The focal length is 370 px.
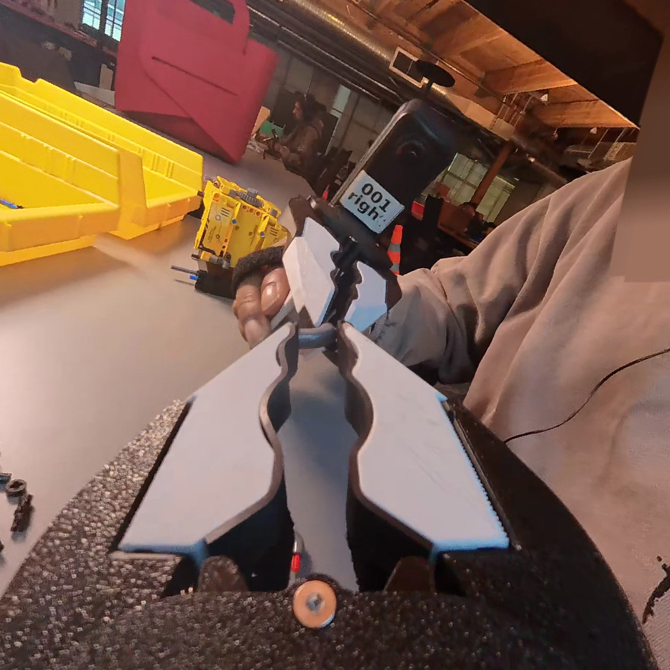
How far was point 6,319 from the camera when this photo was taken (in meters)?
0.259

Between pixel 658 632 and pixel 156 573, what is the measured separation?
24.6 centimetres

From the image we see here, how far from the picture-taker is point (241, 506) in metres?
0.066

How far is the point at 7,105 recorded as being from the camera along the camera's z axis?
0.378 metres

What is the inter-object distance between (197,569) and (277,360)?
6.1cm

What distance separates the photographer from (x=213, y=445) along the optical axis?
0.080 metres

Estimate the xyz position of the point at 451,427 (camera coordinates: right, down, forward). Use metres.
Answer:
(0.027, 0.022, 0.087)

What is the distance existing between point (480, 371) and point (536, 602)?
13.70 inches

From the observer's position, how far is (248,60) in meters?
0.925

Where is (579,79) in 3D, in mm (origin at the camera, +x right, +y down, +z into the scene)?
(2322, -2398, 3884)

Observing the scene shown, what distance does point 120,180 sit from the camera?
396 mm

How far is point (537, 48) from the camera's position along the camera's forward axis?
147.90 inches

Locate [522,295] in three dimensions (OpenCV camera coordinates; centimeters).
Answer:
(18.6, -3.6, 38.4)

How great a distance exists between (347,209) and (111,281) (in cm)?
24.3

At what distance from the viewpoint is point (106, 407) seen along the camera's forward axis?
22.9 centimetres

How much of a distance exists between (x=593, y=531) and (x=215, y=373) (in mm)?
284

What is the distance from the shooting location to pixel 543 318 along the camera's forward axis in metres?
0.311

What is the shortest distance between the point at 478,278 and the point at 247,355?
1.271ft
